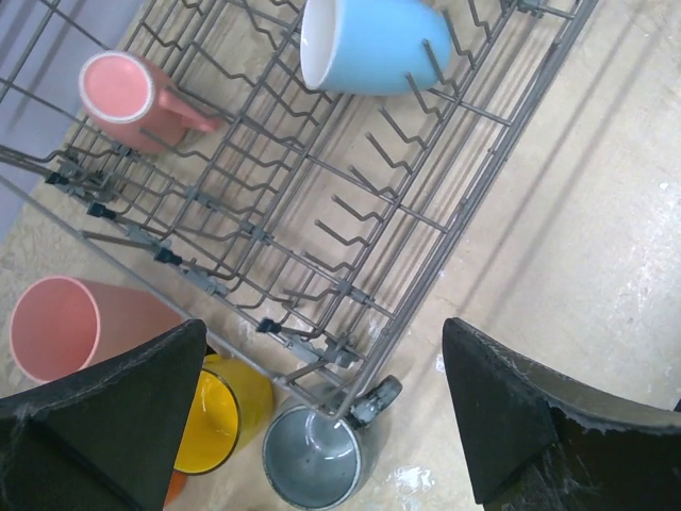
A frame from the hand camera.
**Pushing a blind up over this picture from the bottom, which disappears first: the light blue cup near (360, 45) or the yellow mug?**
the yellow mug

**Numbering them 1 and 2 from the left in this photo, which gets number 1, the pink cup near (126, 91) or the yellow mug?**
the pink cup

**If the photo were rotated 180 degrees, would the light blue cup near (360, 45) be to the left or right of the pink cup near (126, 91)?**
left

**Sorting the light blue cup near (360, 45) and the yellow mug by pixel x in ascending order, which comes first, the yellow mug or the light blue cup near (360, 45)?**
the yellow mug

